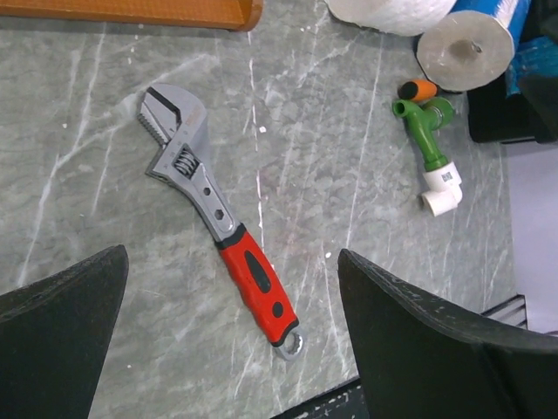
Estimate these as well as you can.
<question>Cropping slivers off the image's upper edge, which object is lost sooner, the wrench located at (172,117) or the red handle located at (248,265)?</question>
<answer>the wrench</answer>
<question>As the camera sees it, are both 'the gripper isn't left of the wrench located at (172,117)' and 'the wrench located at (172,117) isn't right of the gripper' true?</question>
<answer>yes</answer>
